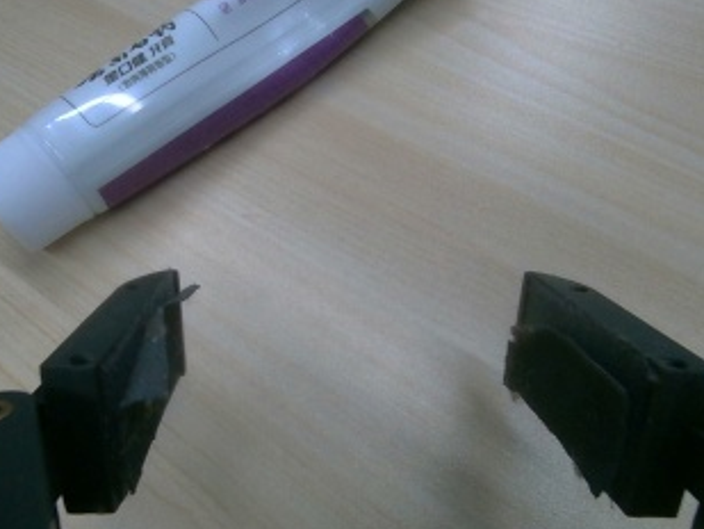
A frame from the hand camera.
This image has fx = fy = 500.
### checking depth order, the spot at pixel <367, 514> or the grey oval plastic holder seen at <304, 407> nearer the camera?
Not in the image.

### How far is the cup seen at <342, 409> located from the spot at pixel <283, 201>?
No cup visible.

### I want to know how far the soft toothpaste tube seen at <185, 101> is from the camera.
Roughly 0.132 m.

